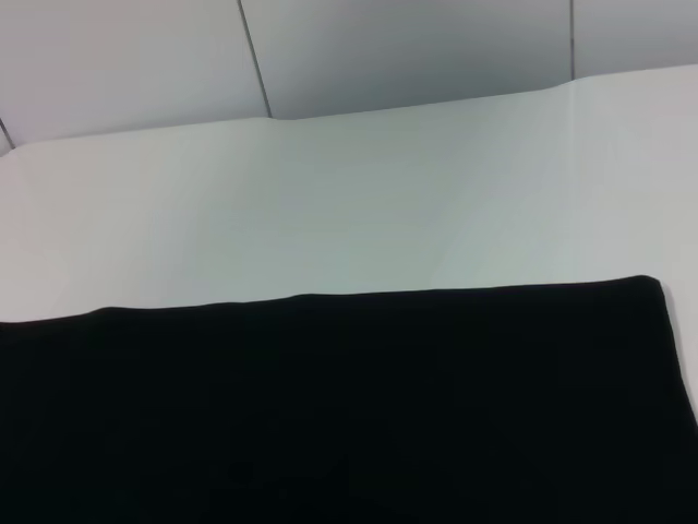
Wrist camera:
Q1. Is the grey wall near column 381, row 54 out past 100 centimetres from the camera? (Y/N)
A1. N.

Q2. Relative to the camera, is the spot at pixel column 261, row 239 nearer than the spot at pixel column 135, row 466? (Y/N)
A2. N.

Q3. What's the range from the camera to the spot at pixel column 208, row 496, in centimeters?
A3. 35.9 centimetres.

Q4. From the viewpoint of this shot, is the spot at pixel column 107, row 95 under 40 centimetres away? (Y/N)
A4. N.

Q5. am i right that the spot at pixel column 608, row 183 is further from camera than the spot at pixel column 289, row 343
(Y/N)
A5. Y.

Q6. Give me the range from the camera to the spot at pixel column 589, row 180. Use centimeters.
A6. 56.8 centimetres.

